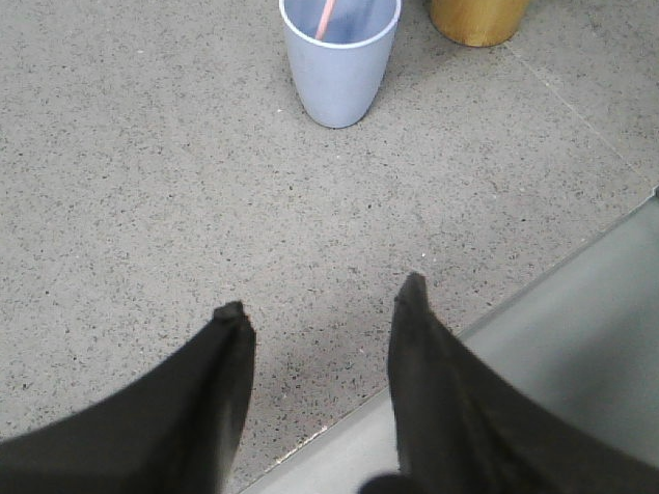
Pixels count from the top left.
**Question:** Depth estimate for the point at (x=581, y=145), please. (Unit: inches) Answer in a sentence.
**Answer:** The point at (x=581, y=145) has a depth from the camera of 16.0 in.

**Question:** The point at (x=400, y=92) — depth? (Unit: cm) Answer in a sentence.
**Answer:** Looking through the camera, the point at (x=400, y=92) is about 42.5 cm away.

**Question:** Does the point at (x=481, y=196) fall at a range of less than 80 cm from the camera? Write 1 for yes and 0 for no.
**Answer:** 1

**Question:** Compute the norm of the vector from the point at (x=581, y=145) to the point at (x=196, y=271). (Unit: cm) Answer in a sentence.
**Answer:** The distance of the point at (x=581, y=145) from the point at (x=196, y=271) is about 31.5 cm.

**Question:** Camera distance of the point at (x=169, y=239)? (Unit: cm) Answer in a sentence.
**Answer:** The point at (x=169, y=239) appears at a camera distance of 37.4 cm.

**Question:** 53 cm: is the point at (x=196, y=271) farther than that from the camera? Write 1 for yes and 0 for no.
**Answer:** 0

